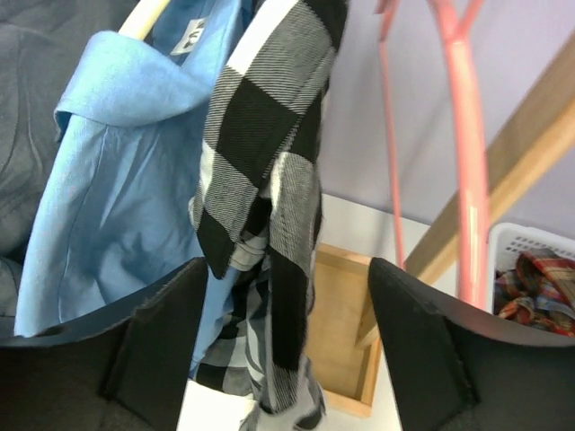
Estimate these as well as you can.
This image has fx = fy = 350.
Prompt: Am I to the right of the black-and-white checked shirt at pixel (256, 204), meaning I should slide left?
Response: Yes

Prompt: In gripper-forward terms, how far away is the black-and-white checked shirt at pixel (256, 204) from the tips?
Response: Still 1.3 in.

